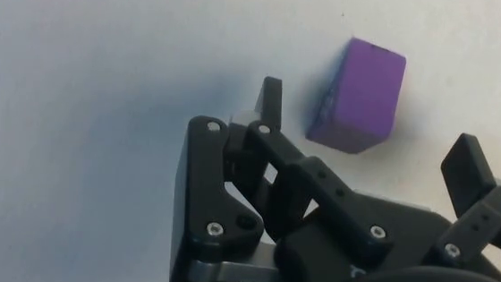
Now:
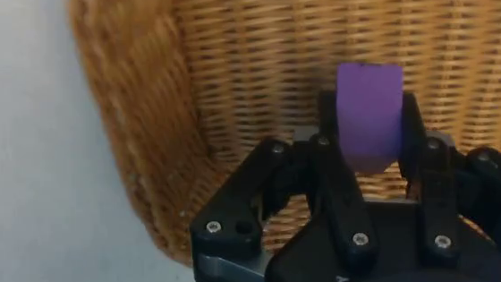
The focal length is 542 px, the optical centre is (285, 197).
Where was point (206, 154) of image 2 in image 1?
out of view
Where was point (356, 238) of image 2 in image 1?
moved
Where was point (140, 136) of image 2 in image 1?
out of view
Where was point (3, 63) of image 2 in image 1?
out of view
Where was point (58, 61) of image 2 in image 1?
out of view
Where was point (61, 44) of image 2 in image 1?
out of view
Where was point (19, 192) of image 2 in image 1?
out of view
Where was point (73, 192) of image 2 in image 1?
out of view
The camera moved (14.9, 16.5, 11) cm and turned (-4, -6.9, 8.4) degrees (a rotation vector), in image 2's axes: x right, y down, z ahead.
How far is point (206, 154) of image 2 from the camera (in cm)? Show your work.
Match in image 1: out of view, so can't triangulate
Estimated depth: about 33.0 cm
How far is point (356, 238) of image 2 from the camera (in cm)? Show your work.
Match in image 1: it moved, so can't triangulate
Estimated depth: about 13.6 cm
